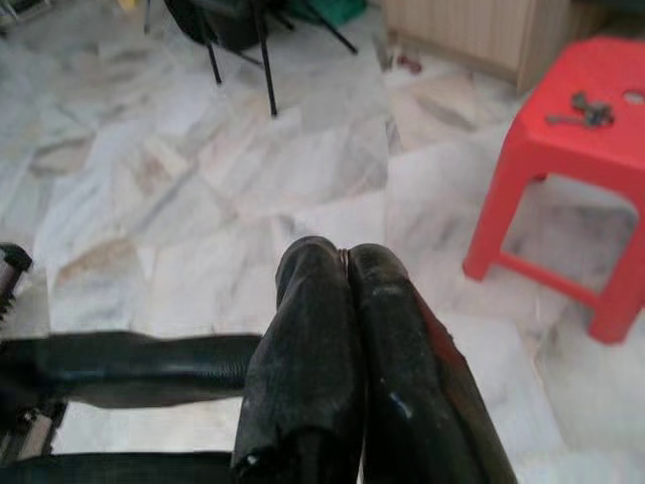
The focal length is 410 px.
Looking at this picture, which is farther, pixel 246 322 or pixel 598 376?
pixel 246 322

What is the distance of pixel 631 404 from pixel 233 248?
977 mm

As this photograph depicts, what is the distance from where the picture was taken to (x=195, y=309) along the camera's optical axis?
1093mm

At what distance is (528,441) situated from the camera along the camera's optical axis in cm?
74.9

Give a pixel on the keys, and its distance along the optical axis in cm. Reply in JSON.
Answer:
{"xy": [585, 110], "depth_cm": 59.2}

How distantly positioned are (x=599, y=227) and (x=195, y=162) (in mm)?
1228

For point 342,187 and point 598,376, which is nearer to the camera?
point 598,376

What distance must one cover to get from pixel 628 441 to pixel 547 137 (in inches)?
22.26

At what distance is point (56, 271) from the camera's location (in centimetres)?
130.2

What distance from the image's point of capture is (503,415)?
0.782 m

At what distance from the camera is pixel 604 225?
0.938 m

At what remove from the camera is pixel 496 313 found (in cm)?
88.9

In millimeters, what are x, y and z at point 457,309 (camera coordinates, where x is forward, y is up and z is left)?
(913, -165, -305)

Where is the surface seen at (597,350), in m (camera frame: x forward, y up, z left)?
(0.806, -0.230, -0.552)

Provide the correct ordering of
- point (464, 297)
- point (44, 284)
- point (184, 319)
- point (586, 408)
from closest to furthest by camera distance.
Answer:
point (586, 408) < point (464, 297) < point (184, 319) < point (44, 284)

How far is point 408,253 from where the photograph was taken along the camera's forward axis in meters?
1.019

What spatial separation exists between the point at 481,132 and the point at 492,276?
471 millimetres

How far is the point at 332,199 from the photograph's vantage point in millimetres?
1180
